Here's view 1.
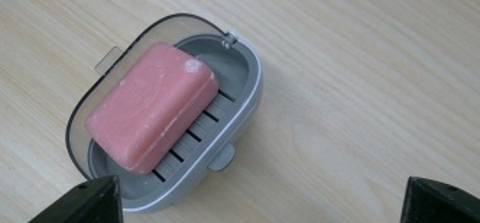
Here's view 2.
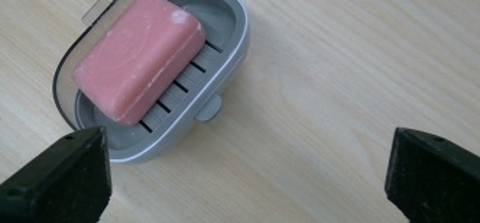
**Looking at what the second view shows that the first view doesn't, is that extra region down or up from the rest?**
down

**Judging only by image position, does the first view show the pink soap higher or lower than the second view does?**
lower

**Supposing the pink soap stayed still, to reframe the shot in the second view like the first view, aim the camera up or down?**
up

